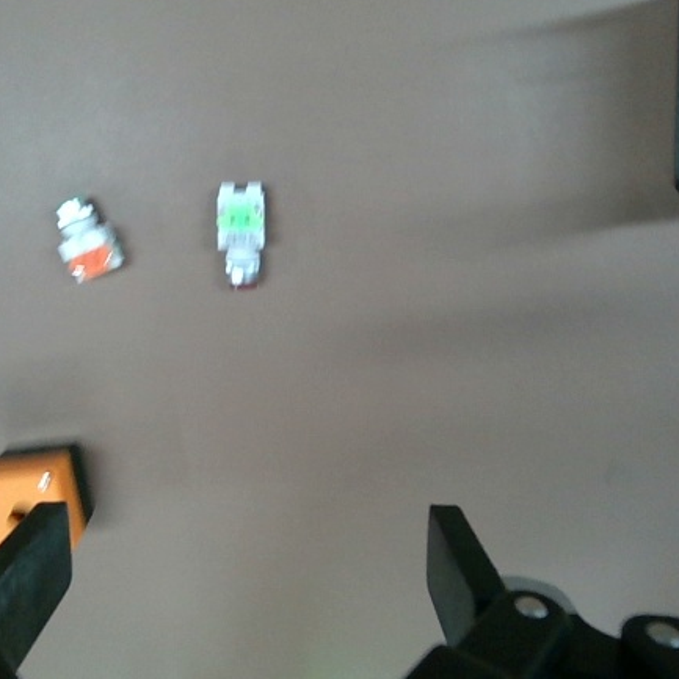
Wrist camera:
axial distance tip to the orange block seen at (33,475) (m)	0.320
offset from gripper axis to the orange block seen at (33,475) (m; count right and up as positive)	(-0.197, -0.102)
